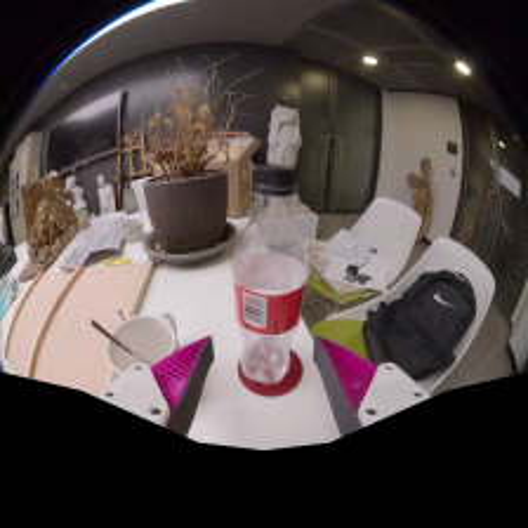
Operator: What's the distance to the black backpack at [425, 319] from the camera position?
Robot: Approx. 46.7 centimeters
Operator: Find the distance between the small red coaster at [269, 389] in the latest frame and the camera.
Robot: Approx. 22.5 centimeters
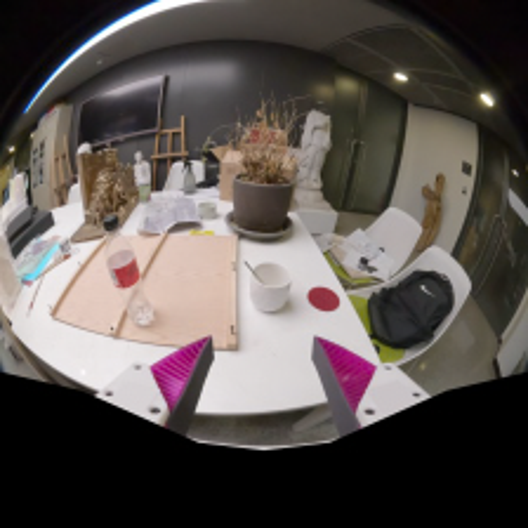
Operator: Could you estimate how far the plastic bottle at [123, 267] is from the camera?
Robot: Approx. 29.5 centimeters
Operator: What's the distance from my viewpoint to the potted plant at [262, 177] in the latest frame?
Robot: Approx. 67.9 centimeters
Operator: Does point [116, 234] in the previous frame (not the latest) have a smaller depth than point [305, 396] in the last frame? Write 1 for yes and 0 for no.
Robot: 0
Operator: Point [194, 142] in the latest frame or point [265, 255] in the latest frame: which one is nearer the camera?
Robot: Point [265, 255] in the latest frame
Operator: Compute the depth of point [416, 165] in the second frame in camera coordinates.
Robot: Approx. 261.6 centimeters
